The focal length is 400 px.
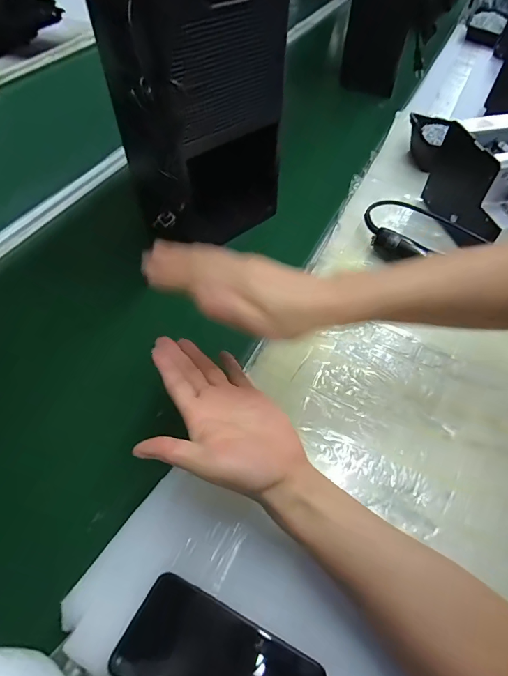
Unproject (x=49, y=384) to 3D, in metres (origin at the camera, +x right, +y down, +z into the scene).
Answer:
(-0.376, 0.087, 0.774)

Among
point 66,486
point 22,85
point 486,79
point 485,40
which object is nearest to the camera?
point 66,486

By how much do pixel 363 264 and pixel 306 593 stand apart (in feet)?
1.44

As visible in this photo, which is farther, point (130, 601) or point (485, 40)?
point (485, 40)

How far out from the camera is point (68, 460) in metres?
0.75

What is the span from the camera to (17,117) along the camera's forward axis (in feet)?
2.93

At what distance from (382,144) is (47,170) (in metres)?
0.72

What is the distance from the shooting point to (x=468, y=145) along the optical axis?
1.837ft

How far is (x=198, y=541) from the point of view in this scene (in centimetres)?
36.9

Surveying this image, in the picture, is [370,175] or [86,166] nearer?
[370,175]

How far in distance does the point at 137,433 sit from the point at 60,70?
0.83 metres

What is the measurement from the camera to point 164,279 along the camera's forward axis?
333 millimetres

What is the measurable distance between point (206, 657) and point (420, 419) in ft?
1.01

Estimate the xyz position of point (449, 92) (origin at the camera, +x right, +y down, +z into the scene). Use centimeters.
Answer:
(47.8, -59.7, 94.0)

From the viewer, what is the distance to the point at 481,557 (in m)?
0.36

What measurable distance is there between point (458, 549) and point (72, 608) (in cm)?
34.3

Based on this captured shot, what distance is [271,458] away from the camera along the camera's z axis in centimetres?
31.1

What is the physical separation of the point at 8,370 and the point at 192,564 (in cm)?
57.0

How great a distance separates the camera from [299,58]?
130.3 centimetres

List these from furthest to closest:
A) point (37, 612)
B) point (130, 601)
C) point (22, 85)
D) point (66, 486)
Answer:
point (22, 85) > point (66, 486) > point (37, 612) > point (130, 601)

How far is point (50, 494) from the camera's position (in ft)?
2.33

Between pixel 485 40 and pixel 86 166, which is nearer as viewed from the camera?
pixel 86 166

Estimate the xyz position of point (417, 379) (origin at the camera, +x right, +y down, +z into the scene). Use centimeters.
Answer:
(20.5, 5.2, 48.0)
